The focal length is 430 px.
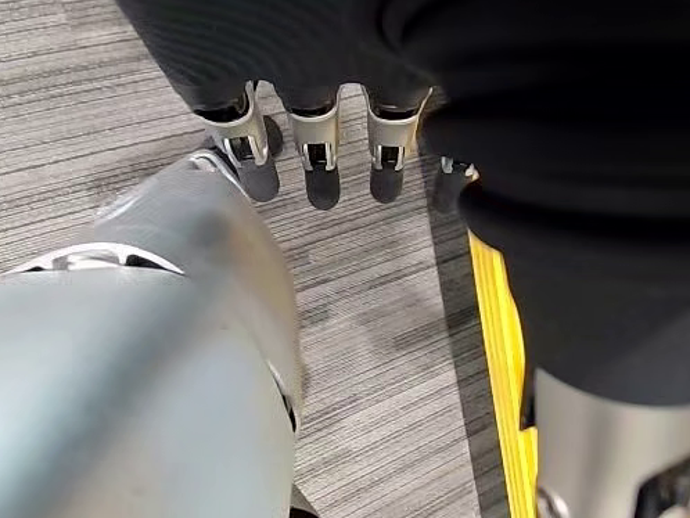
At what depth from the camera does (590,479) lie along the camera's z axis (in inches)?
2.68

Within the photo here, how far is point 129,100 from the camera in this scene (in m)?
0.538

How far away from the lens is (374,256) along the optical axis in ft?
2.242

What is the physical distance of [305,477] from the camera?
2.243ft

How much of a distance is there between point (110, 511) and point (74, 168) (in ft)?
1.795

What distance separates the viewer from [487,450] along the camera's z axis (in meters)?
0.809

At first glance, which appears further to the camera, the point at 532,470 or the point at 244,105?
the point at 532,470

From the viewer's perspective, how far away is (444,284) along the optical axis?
0.740 metres

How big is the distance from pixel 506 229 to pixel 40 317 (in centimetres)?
10.7

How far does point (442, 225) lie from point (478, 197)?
677 millimetres

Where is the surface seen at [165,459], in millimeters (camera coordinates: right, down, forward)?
(-40, 44, 93)

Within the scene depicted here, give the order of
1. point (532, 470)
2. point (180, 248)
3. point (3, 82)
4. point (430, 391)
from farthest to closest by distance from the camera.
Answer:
point (430, 391) > point (532, 470) > point (3, 82) > point (180, 248)

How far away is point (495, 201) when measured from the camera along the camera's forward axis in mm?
63

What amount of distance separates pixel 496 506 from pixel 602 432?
3.061ft

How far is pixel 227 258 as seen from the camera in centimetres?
17.7

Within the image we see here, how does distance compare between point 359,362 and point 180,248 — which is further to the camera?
point 359,362

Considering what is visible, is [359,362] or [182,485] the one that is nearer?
[182,485]

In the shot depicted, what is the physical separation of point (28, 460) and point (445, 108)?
0.308 ft

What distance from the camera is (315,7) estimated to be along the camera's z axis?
6.7cm

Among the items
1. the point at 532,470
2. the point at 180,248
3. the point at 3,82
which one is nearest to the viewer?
the point at 180,248

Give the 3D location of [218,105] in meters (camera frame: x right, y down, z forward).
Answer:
(-0.033, -0.040, 0.117)

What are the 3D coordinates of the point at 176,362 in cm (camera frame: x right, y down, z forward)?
(-4.5, 2.7, 11.4)

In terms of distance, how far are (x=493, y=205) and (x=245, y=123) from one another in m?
0.097
